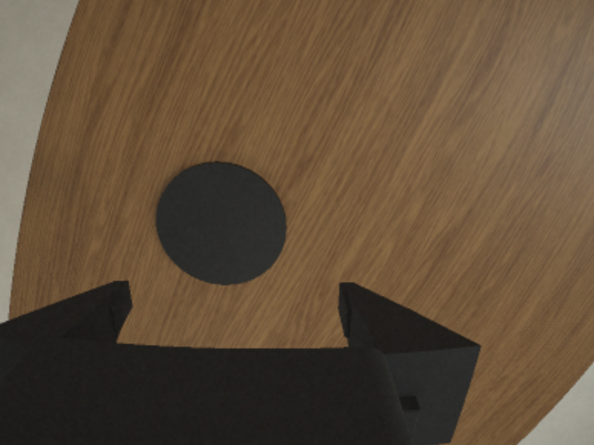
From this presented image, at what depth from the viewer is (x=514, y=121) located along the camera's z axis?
291 millimetres

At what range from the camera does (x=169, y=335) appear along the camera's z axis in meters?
0.37

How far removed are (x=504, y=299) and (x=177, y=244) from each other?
0.28 meters

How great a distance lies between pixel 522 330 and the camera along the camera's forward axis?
0.36 m

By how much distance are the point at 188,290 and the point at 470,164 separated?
0.24 m

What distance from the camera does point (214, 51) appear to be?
0.28 metres

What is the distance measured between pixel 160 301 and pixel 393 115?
0.780 ft

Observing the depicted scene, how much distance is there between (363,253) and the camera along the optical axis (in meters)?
0.33

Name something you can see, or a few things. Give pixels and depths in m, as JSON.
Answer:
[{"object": "coaster", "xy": [221, 223], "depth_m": 0.320}]

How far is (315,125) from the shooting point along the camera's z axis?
295 millimetres

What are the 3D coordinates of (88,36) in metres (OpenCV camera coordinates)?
(-0.149, -0.133, 0.269)

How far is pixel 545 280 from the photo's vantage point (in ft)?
1.13

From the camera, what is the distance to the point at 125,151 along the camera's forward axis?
30.3cm

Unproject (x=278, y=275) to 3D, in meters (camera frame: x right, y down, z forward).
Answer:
(-0.014, 0.041, 0.341)
